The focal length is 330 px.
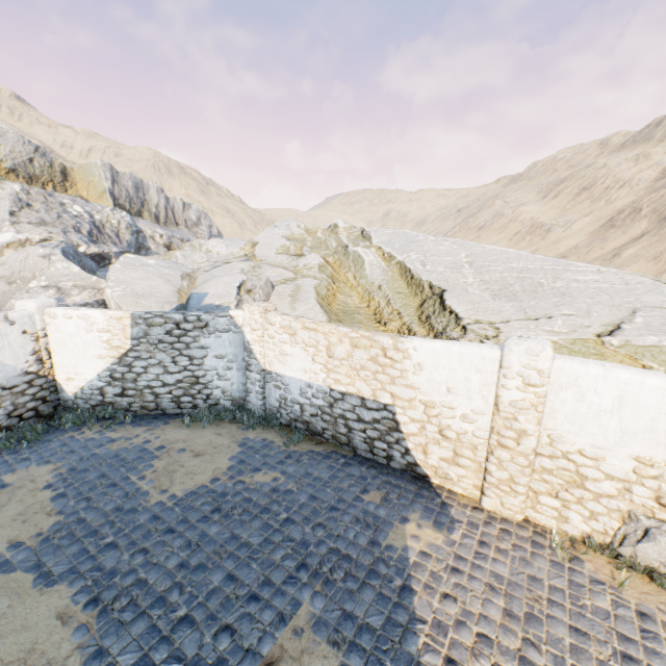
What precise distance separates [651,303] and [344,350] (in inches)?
291

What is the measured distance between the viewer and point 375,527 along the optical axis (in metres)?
5.80

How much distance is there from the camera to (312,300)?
11.5 meters

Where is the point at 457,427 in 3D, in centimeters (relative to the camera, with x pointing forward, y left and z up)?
(644, -241, -182)

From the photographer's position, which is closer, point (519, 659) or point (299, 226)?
point (519, 659)

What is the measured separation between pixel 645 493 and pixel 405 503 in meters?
3.69

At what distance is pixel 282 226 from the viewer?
2081cm

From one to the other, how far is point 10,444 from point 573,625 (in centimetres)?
1124

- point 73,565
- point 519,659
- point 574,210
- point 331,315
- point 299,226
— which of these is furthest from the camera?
point 574,210

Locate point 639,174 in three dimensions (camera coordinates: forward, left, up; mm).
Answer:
(56781, -52256, 27060)

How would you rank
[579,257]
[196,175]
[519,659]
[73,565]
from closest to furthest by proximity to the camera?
[519,659] < [73,565] < [579,257] < [196,175]

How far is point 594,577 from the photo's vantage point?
4980mm

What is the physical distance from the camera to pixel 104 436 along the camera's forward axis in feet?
27.6

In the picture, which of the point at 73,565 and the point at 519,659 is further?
the point at 73,565

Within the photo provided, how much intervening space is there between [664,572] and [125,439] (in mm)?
10630

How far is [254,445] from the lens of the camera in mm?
8141

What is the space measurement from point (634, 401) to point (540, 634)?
341 centimetres

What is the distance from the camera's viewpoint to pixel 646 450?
4.92 metres

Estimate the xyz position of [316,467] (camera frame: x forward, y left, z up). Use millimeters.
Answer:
(7363, 357, -2980)

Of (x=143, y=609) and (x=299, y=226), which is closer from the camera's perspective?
(x=143, y=609)

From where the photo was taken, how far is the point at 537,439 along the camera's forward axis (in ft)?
18.7

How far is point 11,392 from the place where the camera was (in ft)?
27.2

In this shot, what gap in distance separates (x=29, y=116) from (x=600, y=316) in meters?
109
